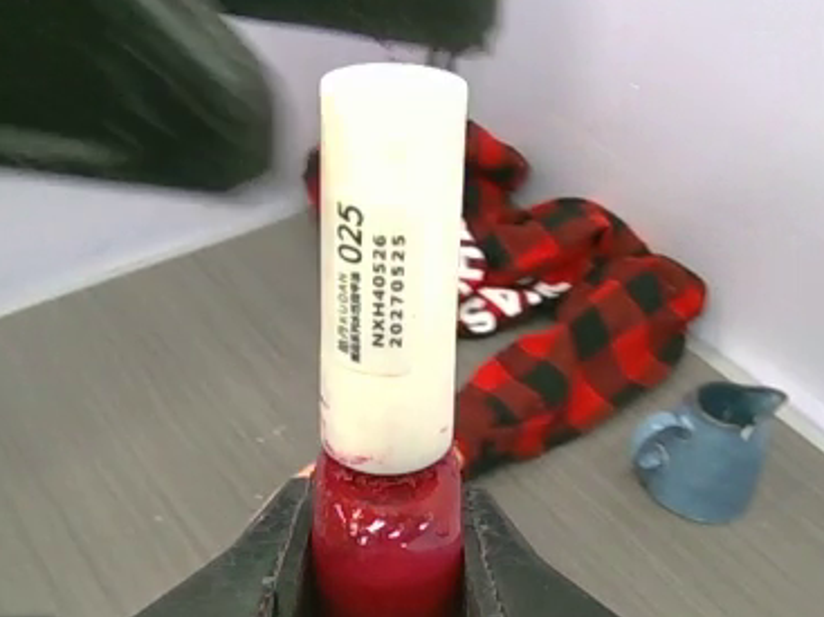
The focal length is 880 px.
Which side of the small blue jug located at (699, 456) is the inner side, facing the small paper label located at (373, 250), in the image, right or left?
Left
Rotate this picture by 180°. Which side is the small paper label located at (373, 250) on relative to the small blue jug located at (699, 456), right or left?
Right
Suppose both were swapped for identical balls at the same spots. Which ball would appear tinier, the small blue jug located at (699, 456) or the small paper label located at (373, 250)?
The small blue jug
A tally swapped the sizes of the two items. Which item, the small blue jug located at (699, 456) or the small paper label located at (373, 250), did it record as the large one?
The small paper label
